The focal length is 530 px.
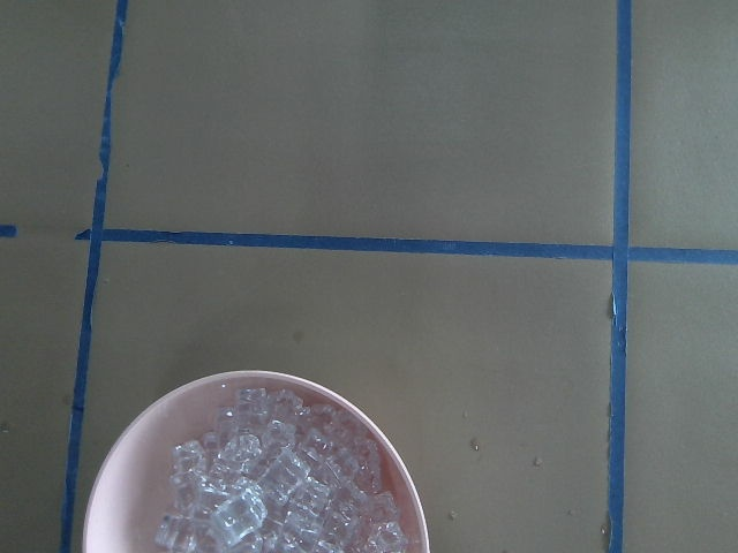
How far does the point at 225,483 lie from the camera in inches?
13.89

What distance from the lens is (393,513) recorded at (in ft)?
1.14

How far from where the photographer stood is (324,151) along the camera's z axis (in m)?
0.42

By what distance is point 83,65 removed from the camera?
44.9 cm

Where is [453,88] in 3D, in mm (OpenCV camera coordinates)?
(64, -144, 410)

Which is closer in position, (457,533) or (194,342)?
(457,533)

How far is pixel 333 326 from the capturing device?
1.325 ft

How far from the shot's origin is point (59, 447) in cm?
42.1

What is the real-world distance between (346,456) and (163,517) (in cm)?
13.4

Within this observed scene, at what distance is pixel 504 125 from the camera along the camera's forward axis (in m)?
0.40

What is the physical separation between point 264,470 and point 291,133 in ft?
0.82

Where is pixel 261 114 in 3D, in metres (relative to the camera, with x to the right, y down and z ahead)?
(-0.087, -0.128, 0.426)

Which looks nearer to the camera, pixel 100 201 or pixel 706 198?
pixel 706 198

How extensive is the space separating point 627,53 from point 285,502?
15.78 inches

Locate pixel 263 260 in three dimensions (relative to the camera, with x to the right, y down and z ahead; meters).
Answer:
(-0.083, -0.011, 0.415)

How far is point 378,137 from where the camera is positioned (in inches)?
16.25

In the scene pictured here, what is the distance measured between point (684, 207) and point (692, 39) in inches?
5.00

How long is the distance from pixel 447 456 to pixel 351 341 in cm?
10.9

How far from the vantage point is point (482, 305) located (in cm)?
39.3

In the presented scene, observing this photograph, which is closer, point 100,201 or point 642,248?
point 642,248

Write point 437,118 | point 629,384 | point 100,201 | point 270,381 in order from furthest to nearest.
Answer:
point 100,201 → point 437,118 → point 629,384 → point 270,381

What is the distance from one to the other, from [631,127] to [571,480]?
0.26m

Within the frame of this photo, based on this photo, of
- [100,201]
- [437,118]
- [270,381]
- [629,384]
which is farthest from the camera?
[100,201]
